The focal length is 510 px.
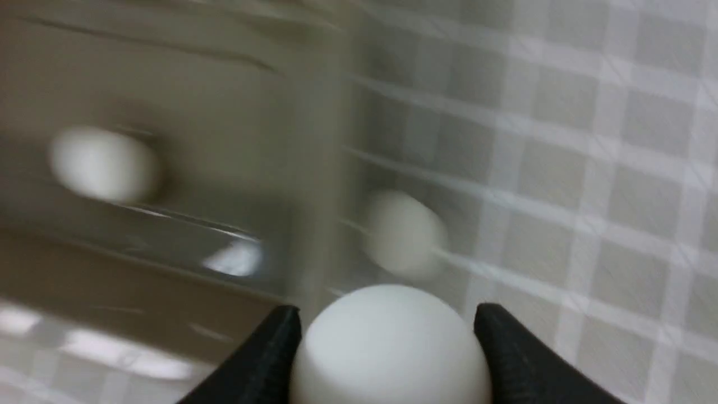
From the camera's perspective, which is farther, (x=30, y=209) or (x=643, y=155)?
(x=30, y=209)

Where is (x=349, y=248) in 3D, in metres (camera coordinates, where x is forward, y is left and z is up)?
(0.293, 0.012, -0.022)

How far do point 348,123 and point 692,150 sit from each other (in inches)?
7.25

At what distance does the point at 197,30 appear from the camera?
0.300 m

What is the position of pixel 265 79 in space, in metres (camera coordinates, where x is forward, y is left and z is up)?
(0.299, 0.062, 0.078)

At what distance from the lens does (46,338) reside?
31.9 cm

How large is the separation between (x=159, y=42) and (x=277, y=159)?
10.1cm

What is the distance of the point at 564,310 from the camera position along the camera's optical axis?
275 mm

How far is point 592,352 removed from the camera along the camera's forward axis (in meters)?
0.272

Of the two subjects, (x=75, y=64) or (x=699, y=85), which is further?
(x=75, y=64)

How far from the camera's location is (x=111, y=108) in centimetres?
31.3

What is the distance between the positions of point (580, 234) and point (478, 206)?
0.183 ft

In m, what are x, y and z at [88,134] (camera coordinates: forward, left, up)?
(0.313, 0.172, 0.047)

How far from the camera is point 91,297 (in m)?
0.313

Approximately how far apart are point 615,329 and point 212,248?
229mm

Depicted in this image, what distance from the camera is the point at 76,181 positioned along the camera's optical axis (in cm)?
31.1

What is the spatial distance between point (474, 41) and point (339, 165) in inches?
4.03

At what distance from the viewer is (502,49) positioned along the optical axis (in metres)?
0.282

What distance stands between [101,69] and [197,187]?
0.095 meters

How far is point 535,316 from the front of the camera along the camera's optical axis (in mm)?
277

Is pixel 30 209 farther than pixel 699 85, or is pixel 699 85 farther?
pixel 30 209
